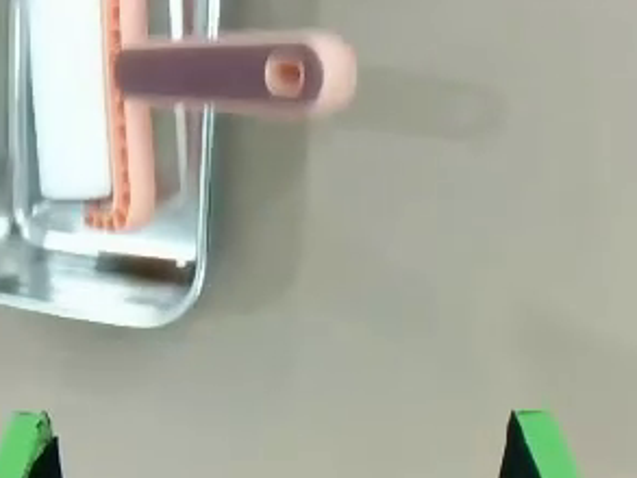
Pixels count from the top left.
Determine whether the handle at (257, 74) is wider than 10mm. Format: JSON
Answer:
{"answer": true}
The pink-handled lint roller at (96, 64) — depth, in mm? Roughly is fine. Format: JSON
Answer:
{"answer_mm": 305}
